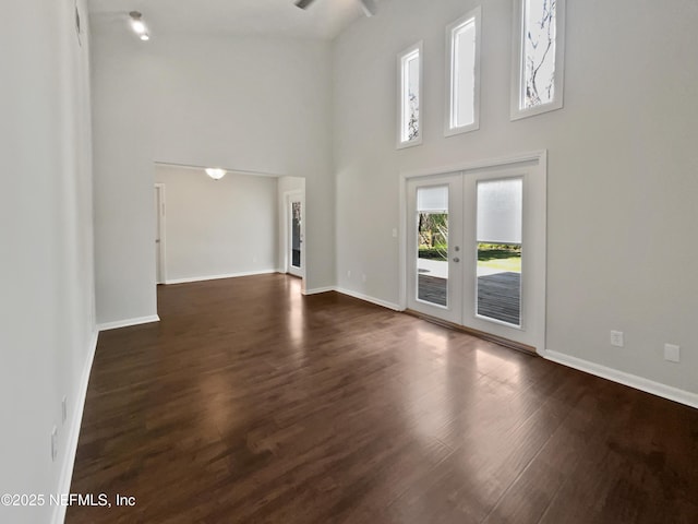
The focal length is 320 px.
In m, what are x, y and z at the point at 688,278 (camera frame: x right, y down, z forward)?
(2.66, 0.13, 2.52)

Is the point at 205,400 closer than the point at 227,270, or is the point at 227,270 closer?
the point at 205,400

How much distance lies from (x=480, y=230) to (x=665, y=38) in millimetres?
2187

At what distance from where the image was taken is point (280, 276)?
8.20 metres

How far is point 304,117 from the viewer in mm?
6051

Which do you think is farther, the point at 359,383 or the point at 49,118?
the point at 359,383

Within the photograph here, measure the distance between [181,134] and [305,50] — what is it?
289 cm

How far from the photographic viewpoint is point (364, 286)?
5867 mm

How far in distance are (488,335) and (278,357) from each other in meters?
2.51

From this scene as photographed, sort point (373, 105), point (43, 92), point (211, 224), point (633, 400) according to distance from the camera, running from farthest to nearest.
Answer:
point (211, 224)
point (373, 105)
point (633, 400)
point (43, 92)

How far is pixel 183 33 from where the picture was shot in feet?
15.3

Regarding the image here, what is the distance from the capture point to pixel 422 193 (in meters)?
4.75

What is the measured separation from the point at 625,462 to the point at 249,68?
21.3 feet

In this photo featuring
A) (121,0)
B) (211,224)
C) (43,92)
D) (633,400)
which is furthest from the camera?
(211,224)

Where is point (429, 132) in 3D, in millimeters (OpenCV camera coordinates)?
(1126, -1815, 4512)

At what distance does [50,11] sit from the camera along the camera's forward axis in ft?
5.89

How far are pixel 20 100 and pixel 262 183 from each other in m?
7.40

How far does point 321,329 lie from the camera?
428 cm

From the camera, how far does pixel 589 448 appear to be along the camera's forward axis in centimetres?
201

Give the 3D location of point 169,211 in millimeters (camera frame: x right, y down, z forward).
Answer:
(-4010, -1133, 7180)

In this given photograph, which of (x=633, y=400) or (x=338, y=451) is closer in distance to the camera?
(x=338, y=451)

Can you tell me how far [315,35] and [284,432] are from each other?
6.41 metres

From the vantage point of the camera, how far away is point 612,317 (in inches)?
115
